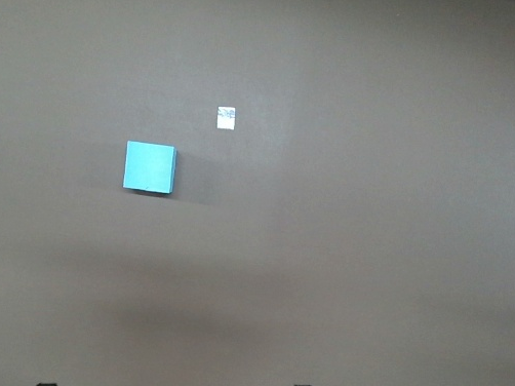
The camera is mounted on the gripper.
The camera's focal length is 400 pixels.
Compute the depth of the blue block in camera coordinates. Around 53.1 centimetres.
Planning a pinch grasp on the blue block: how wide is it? Around 6.5 centimetres.
